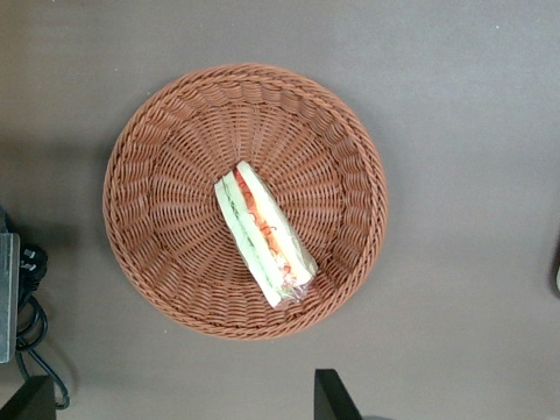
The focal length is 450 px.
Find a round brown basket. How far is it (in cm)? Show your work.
Position in the image: (165, 133)
Endpoints: (103, 201), (387, 201)
Apparent size = 387 − 103 = 284 px
True size ≈ 29.1 cm
Depth = focal length × true size / apparent size = 450 × 29.1 / 284 = 46.1 cm
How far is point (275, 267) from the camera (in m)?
0.418
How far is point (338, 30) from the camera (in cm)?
46.9
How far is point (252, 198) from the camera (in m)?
0.452
